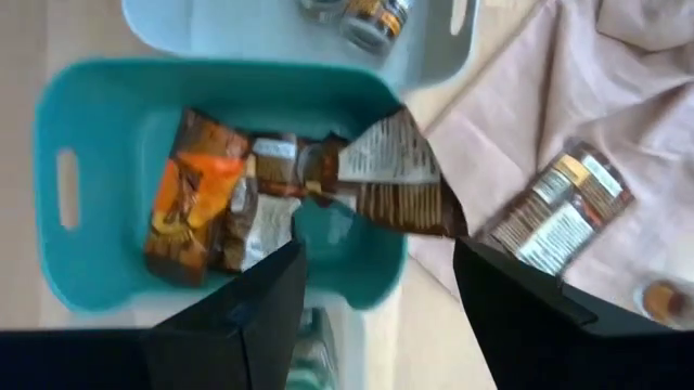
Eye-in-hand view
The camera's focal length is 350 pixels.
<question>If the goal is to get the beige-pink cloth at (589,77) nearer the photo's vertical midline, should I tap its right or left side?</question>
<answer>right</answer>
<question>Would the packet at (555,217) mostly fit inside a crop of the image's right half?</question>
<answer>yes</answer>
